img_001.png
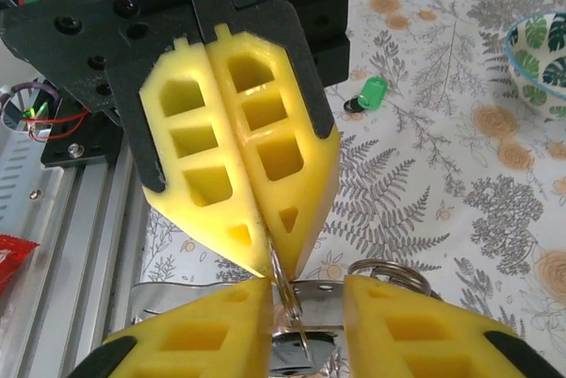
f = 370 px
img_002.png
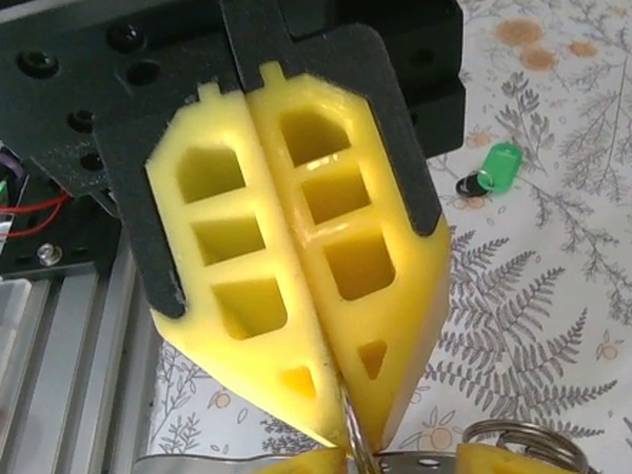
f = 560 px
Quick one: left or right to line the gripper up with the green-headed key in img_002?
right
